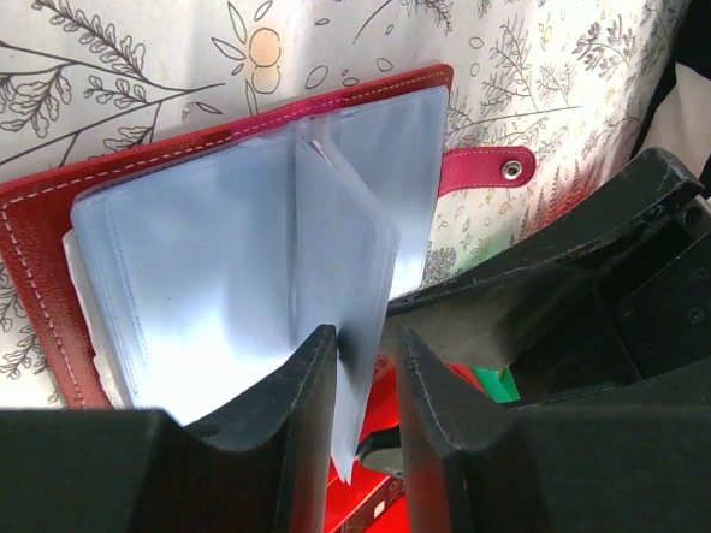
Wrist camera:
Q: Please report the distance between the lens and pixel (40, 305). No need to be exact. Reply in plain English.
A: Depth: 123 millimeters.
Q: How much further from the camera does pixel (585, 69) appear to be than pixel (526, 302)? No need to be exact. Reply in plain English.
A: Approximately 122 millimeters.
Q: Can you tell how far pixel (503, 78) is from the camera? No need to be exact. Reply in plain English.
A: Estimated at 236 millimeters.
